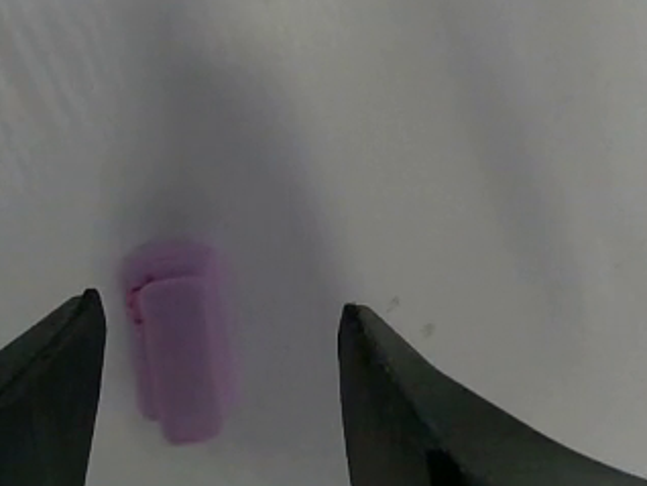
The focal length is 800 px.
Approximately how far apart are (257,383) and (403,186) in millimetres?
61

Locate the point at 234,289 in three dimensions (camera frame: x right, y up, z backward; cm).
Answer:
(-2.2, -1.1, -19.3)

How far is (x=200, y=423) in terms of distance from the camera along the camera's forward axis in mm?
184

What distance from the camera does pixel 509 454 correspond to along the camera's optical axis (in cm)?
8.3

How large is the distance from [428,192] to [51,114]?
0.091m

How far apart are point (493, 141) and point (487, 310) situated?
4.5cm

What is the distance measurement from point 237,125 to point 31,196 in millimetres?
49

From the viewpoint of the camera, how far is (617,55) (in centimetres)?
20.2

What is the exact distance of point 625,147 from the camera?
0.689 ft

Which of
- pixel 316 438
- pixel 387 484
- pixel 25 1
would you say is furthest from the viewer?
pixel 316 438

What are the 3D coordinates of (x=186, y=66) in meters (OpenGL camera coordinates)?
(-0.031, 0.039, -0.175)

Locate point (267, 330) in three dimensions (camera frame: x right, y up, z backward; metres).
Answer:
(-0.014, -0.022, -0.198)

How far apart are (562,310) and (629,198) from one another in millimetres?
34

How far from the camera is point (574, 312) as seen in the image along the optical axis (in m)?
0.220

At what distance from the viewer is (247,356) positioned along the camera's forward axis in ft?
0.652

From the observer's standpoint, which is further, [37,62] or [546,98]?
[546,98]

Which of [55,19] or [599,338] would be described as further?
[599,338]

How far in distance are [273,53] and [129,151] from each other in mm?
39

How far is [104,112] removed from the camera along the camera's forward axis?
6.82 inches

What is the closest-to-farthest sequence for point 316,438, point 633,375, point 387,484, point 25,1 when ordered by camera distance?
point 387,484 → point 25,1 → point 316,438 → point 633,375

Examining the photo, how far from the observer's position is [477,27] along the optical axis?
0.190 m

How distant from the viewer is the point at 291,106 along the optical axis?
184 mm

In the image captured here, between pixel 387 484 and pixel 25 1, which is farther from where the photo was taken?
pixel 25 1
